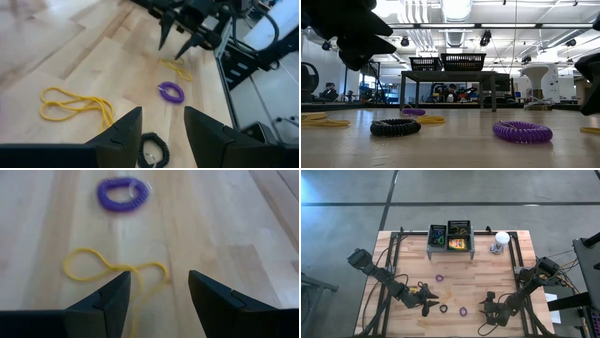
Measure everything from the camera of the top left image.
Q1. So how far away from us is the point at 223,44 in this picture?
A1. approximately 51.9 centimetres

Q2. What's the camera's distance to the point at 15,49?
A2. approximately 22.3 centimetres

Q3. distance from camera to the point at 160,119?
A3. approximately 24.6 centimetres

Q4. I want the one farther from the camera, the point at 38,119 or the point at 42,20.
A4. the point at 42,20

Q5. What's the depth of the point at 163,64 in this frame?
A5. approximately 35.2 centimetres

Q6. How much distance separates the camera from the point at 115,7?
A6. approximately 45.0 centimetres

